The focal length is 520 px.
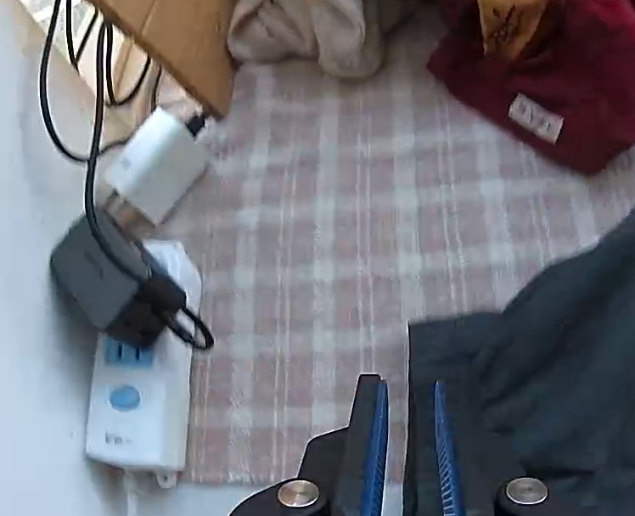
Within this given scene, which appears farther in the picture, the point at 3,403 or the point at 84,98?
the point at 84,98

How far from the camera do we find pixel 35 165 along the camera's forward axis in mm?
241

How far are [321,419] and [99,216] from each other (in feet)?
0.49

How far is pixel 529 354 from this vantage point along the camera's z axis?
21.3 centimetres

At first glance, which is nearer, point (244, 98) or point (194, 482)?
point (194, 482)

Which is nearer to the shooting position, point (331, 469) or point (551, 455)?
point (331, 469)

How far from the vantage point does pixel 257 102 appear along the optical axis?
0.34 m

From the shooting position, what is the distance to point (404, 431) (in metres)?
0.24

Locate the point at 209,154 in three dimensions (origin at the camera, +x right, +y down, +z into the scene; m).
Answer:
(-0.071, -0.066, 0.329)

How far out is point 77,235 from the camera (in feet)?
0.81

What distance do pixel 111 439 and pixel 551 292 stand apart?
0.23 meters

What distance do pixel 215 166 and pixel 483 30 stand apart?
18.3 cm

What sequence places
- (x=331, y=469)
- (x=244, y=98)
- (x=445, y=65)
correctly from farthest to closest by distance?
(x=244, y=98) > (x=445, y=65) > (x=331, y=469)

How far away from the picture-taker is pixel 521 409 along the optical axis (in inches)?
8.26

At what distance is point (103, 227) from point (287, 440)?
139mm

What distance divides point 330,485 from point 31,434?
0.20 meters

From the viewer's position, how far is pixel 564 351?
0.685 feet

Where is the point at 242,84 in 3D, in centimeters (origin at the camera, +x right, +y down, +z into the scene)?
(-5.4, -11.8, 34.5)

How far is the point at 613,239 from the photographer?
21.0 cm

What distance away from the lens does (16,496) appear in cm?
19.7

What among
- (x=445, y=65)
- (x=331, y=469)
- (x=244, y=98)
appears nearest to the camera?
(x=331, y=469)

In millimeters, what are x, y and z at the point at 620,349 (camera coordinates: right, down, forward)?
(134, 42, 203)

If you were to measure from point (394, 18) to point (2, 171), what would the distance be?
9.92 inches
